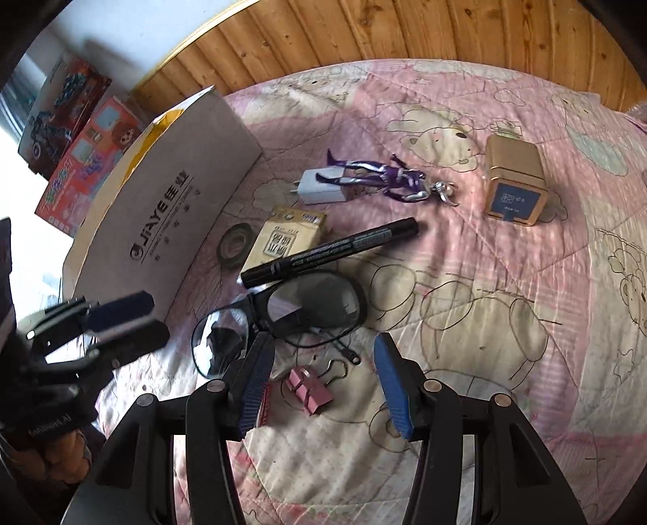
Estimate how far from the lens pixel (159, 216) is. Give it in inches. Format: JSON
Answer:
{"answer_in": 8.3}
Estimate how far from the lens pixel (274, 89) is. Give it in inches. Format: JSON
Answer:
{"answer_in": 15.9}
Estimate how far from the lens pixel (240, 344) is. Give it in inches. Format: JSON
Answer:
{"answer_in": 6.4}
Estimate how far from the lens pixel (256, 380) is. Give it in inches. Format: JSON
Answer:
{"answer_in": 3.5}
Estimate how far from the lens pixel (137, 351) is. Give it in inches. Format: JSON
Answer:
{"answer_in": 4.0}
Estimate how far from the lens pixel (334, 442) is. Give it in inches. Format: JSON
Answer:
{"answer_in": 5.4}
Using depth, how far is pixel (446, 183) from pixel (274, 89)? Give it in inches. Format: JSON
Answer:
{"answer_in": 17.0}
